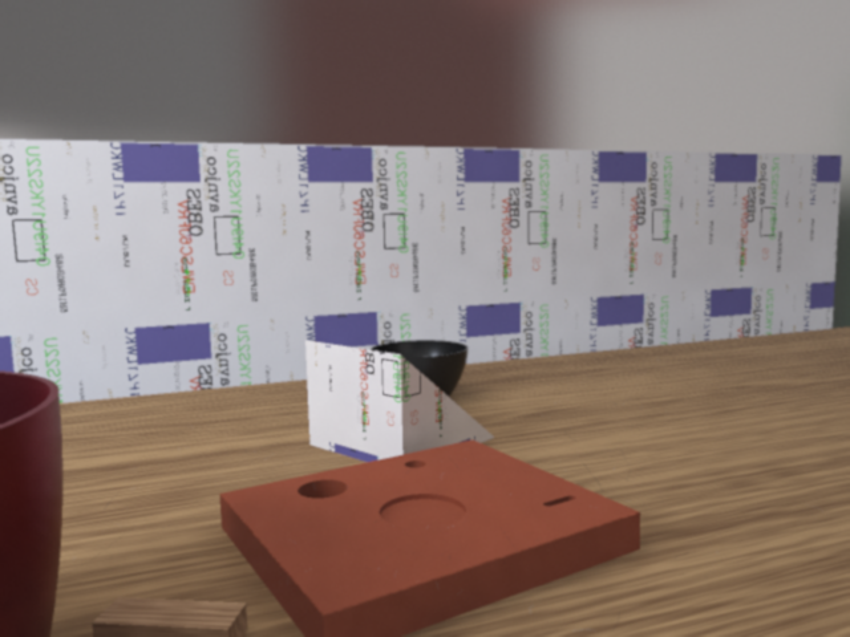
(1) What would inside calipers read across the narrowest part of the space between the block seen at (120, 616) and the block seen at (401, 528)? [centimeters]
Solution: Approx. 2 cm.
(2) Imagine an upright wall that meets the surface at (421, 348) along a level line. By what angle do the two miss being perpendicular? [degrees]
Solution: Approx. 81 degrees.
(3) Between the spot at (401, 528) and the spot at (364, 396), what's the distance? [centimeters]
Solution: Approx. 20 cm.
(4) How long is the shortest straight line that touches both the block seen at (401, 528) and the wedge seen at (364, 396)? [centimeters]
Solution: Approx. 2 cm.
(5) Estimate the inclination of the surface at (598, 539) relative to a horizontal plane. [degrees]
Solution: Approx. 90 degrees.
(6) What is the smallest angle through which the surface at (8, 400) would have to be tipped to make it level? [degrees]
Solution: Approx. 89 degrees.
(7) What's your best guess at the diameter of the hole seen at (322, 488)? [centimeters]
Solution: Approx. 3 cm.
